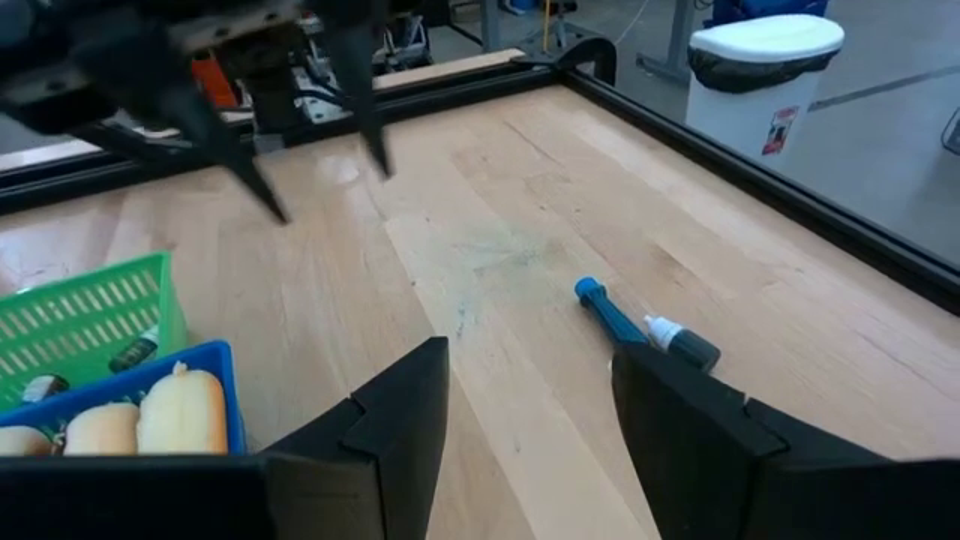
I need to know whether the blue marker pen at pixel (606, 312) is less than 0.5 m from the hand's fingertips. yes
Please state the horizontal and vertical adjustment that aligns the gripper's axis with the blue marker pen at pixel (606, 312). 0.067 m right, then 0.076 m down
